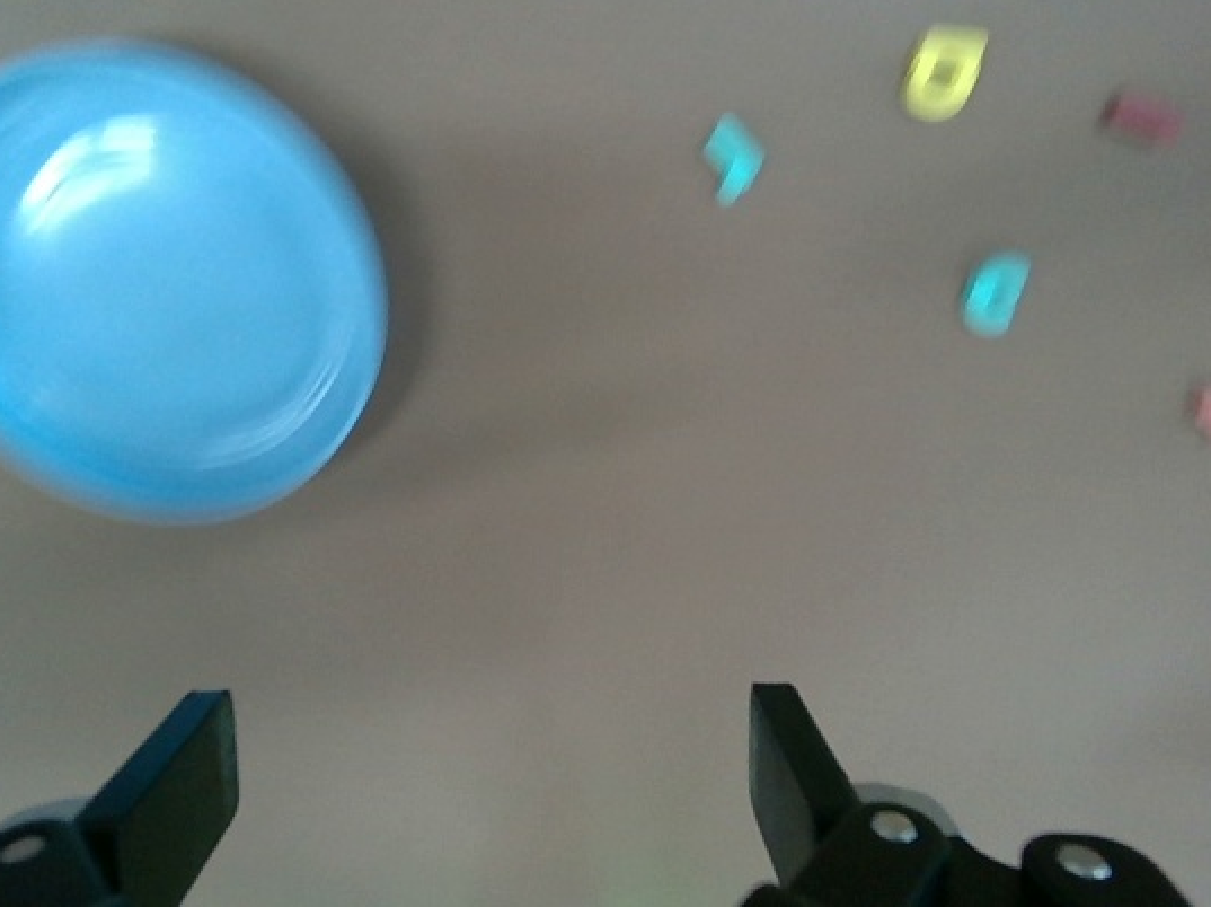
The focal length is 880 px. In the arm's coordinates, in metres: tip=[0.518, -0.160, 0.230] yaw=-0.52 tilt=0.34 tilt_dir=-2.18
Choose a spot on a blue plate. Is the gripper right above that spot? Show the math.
Blue plate: pixel (136, 274)
Going straight down, the gripper lands at: (543, 290)
Offset right in the image ≈ -0.175 m
Offset up in the image ≈ 0.012 m
Image right, in the arm's axes = (cos(yaw), sin(yaw)) = (cos(-0.52), sin(-0.52)) = (0.868, -0.497)
Image up, in the arm's axes = (-sin(yaw), cos(yaw)) = (0.497, 0.868)
Move = offset right × image right + offset up × image up = -0.175 × (0.868, -0.497) + 0.012 × (0.497, 0.868) = (-0.146, 0.097) m
New position = tip + move = (0.518, -0.160) + (-0.146, 0.097) = (0.372, -0.063) m
Distance to move = √((-0.146)² + 0.097²) = 0.175 m
Lined up (within 0.02 m)? 0.175 ≥ 0.02, so no
